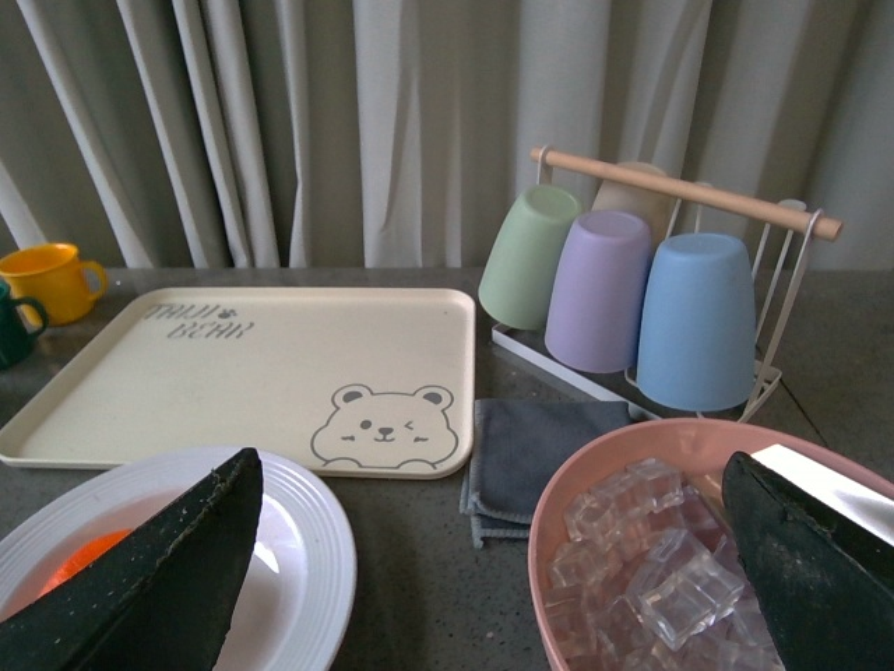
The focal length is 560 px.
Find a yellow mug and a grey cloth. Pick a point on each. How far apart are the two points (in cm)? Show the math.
Yellow mug: pixel (48, 273), depth ≈ 56.7 cm
Grey cloth: pixel (525, 439), depth ≈ 41.9 cm
Offset in the image plane ≈ 49.2 cm
Depth offset = 56.7 - 41.9 = 14.8 cm
Distance = √(offset in the image plane² + depth offset²) = √(49.2² + 14.8²) = 51.4 cm
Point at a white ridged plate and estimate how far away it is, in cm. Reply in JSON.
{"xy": [296, 597], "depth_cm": 31.1}
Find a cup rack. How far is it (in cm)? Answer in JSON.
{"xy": [799, 222], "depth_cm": 35.9}
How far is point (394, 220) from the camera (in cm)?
64.3
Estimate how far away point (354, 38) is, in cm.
56.3
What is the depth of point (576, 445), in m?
0.41
